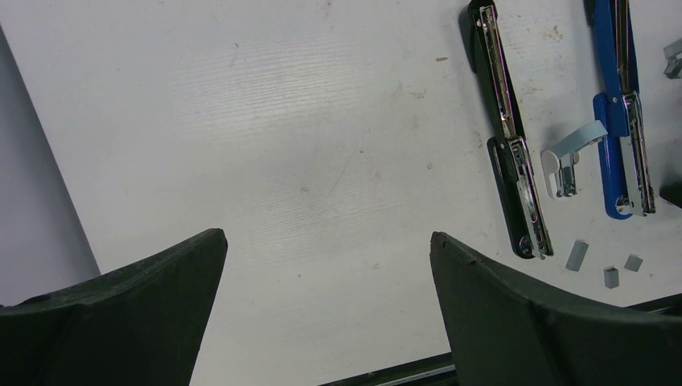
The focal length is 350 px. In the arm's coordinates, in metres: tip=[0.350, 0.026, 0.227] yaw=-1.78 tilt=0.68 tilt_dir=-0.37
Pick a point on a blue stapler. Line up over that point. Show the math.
Blue stapler: pixel (628, 192)
Going straight down, the gripper lands at: (309, 169)
Gap right in the image ≈ 0.359 m
Gap up in the image ≈ -0.029 m
Image right, in the arm's axes = (cos(yaw), sin(yaw)) = (cos(-1.78), sin(-1.78)) = (-0.208, -0.978)
Image up, in the arm's axes = (-sin(yaw), cos(yaw)) = (0.978, -0.208)
Move = gap right × image right + gap up × image up = 0.359 × (-0.208, -0.978) + (-0.029) × (0.978, -0.208) = (-0.103, -0.345) m
Goal = tip + move = (0.350, 0.026) + (-0.103, -0.345) = (0.247, -0.319) m
Length of the move = √((-0.103)² + (-0.345)²) = 0.360 m
Lined up already (within 0.02 m)? 0.360 ≥ 0.02, so no
